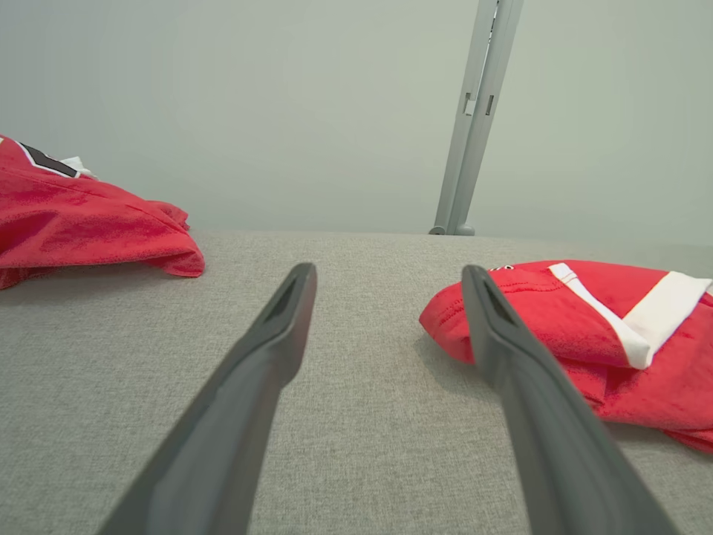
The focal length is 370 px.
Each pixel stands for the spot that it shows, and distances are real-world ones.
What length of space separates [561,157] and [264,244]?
0.622 m

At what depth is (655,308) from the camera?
23.6 centimetres

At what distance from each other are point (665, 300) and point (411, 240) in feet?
0.807

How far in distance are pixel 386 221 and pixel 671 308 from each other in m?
0.537

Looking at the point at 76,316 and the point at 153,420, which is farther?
the point at 76,316

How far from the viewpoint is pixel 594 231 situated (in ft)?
2.607

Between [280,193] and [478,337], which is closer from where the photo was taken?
[478,337]

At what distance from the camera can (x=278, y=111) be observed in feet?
1.994

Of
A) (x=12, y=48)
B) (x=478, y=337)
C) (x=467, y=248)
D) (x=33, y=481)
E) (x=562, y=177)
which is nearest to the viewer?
(x=478, y=337)

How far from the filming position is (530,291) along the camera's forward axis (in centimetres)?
22.0

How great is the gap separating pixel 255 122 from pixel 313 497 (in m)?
0.581

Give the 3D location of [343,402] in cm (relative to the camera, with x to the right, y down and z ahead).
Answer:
(-0.8, 8.3, 22.7)

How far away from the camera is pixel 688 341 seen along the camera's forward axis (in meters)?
0.224

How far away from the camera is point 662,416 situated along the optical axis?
0.199m

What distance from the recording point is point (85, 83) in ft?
1.836

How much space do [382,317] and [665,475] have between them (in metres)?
0.201

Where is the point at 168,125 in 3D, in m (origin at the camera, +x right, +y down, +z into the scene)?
(-0.312, -0.237, 0.605)

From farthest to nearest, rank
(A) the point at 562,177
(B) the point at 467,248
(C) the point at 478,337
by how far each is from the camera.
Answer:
(A) the point at 562,177 → (B) the point at 467,248 → (C) the point at 478,337

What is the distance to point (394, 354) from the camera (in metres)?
0.261

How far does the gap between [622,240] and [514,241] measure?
1.791 ft

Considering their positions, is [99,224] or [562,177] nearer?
[99,224]

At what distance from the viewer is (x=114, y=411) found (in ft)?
0.699

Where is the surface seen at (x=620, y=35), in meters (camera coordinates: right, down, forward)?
(0.458, -0.404, 0.583)
